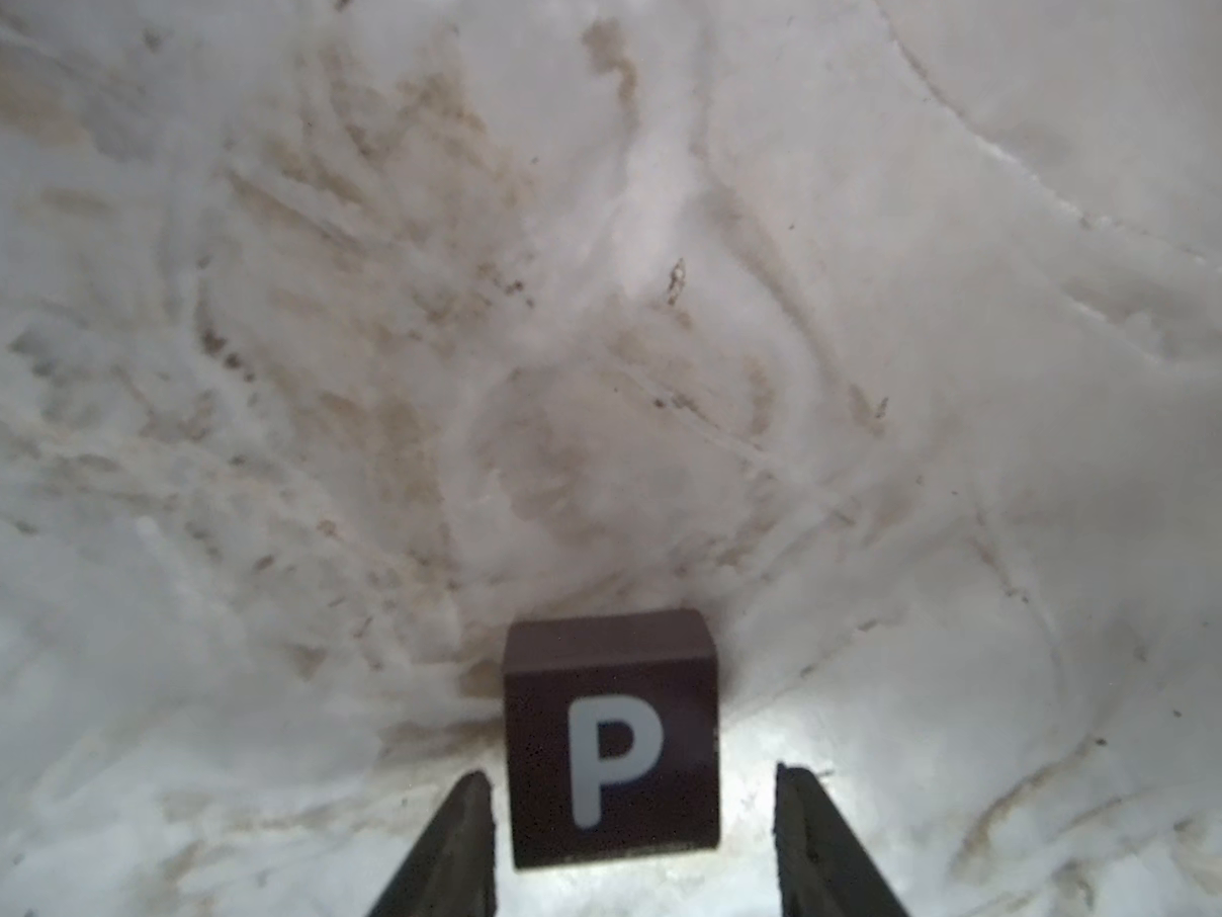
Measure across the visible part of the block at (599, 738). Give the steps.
Real size ≈ 2.9 cm
Edge pixels: (506, 743), (718, 732)
Size in pixels = √((718 − 506)² + (743 − 732)²) = 212 px
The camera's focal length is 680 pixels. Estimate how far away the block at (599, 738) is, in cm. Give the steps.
Distance from the camera = focal length × real size ÷ size in pixels = 680 × 2.9 ÷ 212 = 9.3 cm
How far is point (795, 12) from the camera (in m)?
0.099
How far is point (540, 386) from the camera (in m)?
0.102
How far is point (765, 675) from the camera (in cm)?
11.1
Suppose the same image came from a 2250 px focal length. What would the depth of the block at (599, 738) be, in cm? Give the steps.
Distance from the camera = focal length × real size ÷ size in pixels = 2250 × 2.9 ÷ 212 = 30.8 cm
